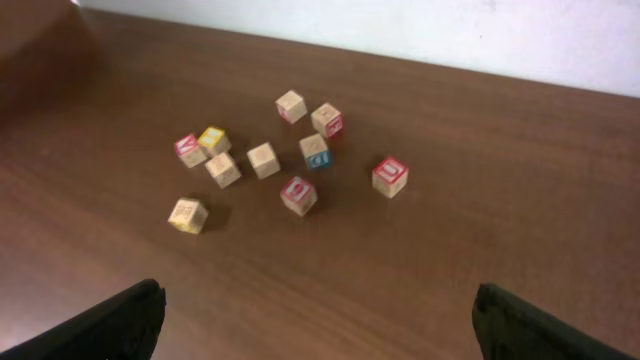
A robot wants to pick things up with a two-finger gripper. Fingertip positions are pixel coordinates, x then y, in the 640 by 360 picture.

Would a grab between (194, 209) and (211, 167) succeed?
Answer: No

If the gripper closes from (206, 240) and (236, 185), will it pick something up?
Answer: No

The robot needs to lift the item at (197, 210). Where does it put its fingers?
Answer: [[179, 243], [199, 197]]

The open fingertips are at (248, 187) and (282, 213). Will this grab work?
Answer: No

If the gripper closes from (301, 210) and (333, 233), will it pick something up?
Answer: No

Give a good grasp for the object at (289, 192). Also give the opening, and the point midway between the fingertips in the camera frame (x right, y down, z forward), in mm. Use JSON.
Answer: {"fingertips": [[284, 215], [315, 184]], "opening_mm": 56, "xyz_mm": [-21, 26, 405]}

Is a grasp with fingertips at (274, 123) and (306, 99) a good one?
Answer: Yes

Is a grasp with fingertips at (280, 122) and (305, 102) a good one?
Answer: Yes

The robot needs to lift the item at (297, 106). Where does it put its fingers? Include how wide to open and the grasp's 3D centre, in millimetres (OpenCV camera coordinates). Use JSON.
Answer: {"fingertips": [[275, 123], [308, 100]], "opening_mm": 65, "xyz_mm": [-37, -101, 493]}

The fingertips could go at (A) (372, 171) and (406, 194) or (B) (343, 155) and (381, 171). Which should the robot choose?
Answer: A

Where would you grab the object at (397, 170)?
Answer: [[368, 174], [410, 191]]

